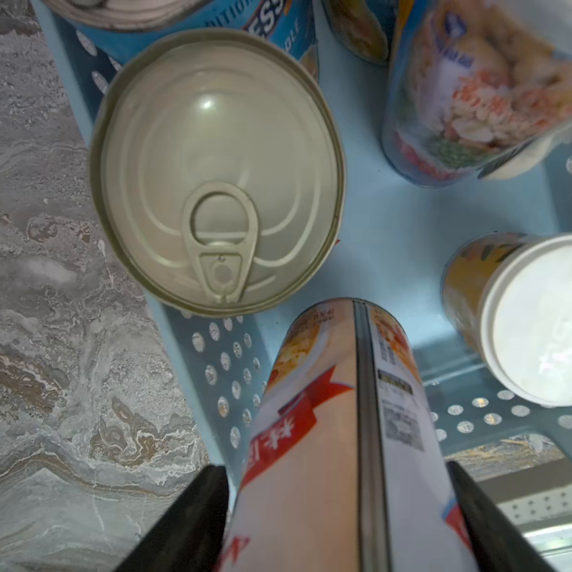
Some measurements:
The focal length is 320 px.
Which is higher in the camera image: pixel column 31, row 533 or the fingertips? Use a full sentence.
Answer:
The fingertips are higher in the camera image.
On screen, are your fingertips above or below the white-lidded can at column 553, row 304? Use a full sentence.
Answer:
The fingertips appear below the white-lidded can at column 553, row 304 in the image.
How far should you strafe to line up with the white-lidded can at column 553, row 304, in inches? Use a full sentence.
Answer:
The side-to-side move that centers the gripper on the white-lidded can at column 553, row 304 is 3.3 in right.
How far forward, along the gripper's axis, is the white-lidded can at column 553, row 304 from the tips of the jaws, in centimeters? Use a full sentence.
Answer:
In the gripper's forward direction, the gap from the tips to the white-lidded can at column 553, row 304 measures 4.5 cm.
